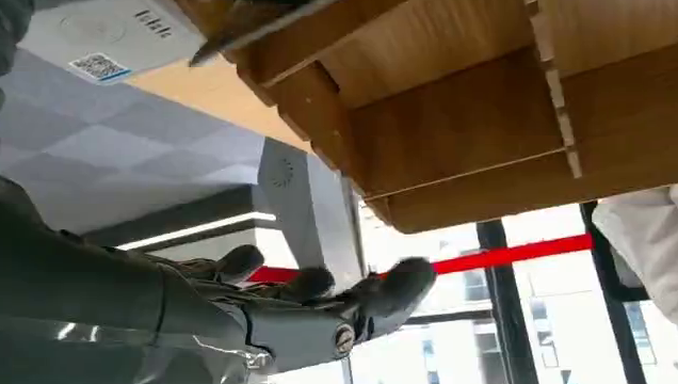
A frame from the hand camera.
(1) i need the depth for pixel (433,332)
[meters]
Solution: I'd say 3.797 meters.
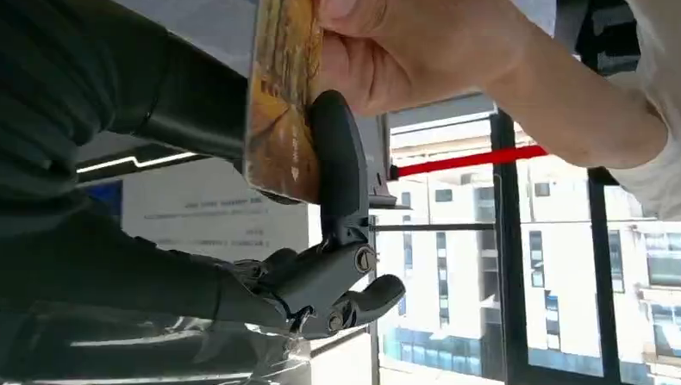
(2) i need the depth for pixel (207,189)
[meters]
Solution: I'd say 3.793 meters.
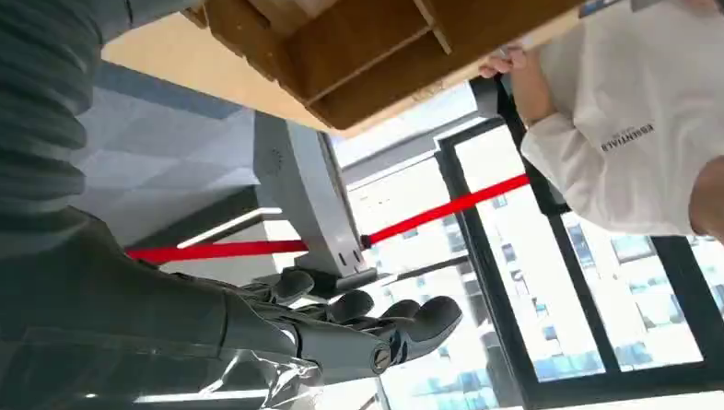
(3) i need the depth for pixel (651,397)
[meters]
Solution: I'd say 2.985 meters.
